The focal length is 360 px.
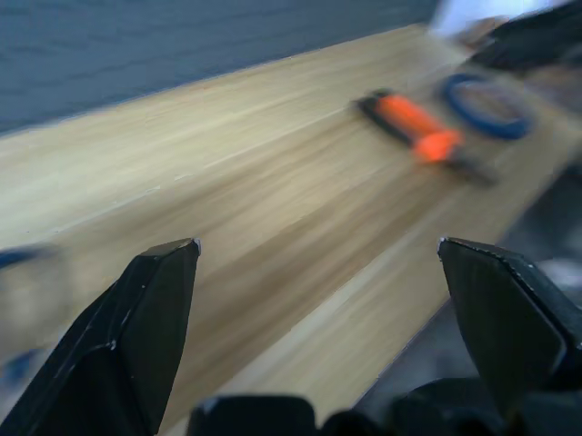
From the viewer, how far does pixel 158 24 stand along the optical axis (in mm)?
277

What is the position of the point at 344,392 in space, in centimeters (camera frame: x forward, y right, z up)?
(19.9, 3.0, -9.7)

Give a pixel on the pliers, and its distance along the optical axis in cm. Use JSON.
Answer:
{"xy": [415, 123], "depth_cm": 35.0}

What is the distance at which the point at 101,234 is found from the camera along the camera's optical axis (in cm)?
22.6

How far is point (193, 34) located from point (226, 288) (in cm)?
22.2

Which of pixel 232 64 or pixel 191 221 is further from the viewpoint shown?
pixel 232 64

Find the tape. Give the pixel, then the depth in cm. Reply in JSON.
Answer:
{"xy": [486, 96], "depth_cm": 43.8}

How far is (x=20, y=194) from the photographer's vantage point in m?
0.231

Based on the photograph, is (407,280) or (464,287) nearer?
(464,287)

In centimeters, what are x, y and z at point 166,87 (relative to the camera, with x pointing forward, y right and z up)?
(32.1, -11.1, 11.9)

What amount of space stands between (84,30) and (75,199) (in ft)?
0.385

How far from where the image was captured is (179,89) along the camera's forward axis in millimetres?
325

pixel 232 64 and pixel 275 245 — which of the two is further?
pixel 232 64

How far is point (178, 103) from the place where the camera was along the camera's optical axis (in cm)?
31.3

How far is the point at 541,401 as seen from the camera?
5.1cm

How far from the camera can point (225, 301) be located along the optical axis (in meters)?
0.217

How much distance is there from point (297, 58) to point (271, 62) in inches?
1.24

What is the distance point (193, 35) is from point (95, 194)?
0.162 metres

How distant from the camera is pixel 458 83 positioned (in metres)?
0.440
